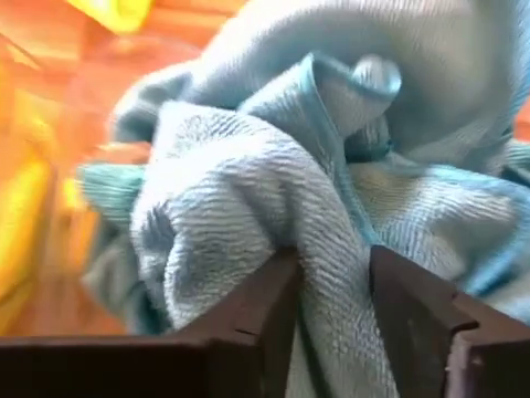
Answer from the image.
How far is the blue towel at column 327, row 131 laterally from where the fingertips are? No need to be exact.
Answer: left 3 millimeters
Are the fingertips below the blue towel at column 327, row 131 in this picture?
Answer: yes
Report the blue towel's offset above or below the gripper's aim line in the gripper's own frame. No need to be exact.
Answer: up 36 millimeters
